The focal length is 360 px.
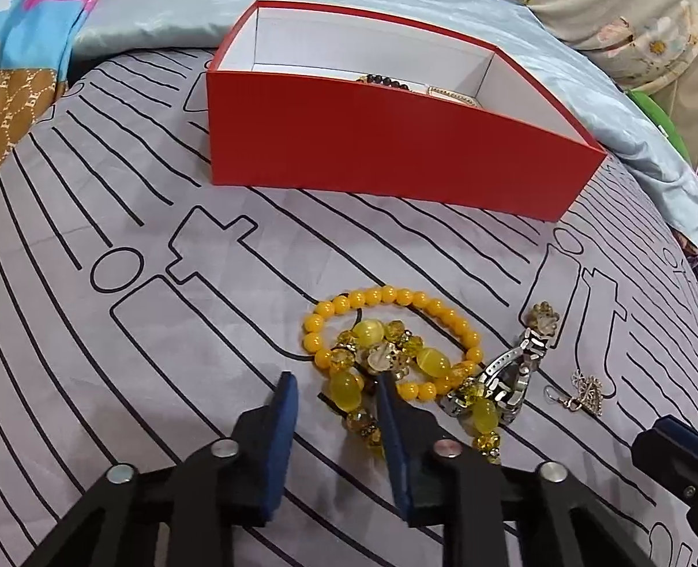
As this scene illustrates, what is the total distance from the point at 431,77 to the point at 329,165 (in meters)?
0.211

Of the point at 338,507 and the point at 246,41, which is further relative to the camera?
the point at 246,41

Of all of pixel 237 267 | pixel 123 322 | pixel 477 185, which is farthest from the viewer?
pixel 477 185

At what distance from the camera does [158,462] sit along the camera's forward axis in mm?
99

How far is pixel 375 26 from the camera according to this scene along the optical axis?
0.252 m

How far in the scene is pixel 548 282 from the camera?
0.184 metres

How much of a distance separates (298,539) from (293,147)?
0.164 metres

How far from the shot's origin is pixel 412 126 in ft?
0.504

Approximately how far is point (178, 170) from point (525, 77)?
0.909 feet

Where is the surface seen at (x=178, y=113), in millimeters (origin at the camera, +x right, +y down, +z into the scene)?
(-118, -120, 207)

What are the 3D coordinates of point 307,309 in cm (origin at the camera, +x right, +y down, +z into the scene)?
(-1.7, 1.1, 14.5)

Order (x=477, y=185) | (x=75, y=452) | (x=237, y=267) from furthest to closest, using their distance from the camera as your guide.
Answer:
(x=477, y=185) > (x=237, y=267) > (x=75, y=452)

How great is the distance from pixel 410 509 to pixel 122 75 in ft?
1.206

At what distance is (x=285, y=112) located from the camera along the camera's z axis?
14.2 centimetres

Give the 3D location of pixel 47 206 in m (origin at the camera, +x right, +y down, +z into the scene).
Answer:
(-0.168, -0.045, 0.142)

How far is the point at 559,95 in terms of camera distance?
1.120 feet

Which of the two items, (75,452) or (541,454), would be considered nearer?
(75,452)

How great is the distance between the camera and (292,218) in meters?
0.170

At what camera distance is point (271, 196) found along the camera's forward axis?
175mm

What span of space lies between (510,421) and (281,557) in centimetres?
10.5

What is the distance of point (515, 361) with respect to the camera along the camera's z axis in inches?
5.57
